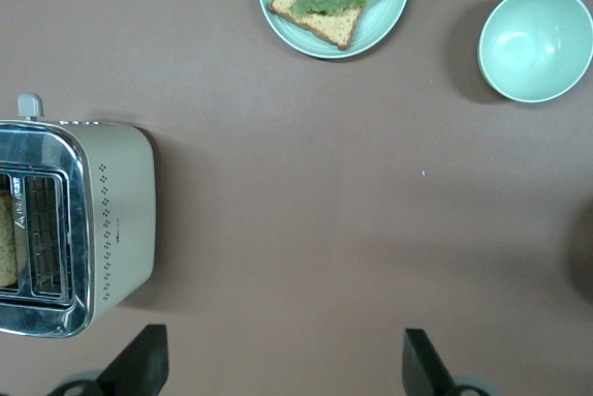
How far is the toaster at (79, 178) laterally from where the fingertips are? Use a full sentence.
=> The horizontal offset in the image from the tool tip to the toaster at (79, 178) is 24.1 centimetres left.
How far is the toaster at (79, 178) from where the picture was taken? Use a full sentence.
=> Relative to the camera, the toaster at (79, 178) sits at a depth of 43.0 centimetres.
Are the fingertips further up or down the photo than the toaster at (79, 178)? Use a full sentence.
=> In the photo, the fingertips appear further down.
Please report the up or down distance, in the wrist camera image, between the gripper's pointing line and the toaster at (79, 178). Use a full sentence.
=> To line the gripper up with the toaster at (79, 178) in its own frame, it must move 6.1 centimetres up.
